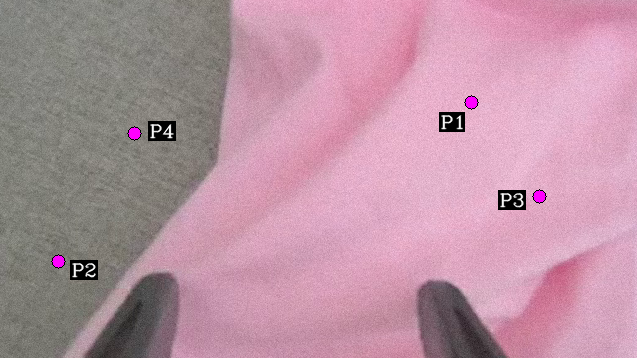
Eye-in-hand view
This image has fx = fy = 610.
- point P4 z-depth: 6.5 inches
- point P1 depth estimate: 5.2 inches
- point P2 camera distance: 5.9 inches
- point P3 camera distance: 5.2 inches
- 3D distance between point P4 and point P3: 4.1 inches
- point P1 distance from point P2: 4.2 inches
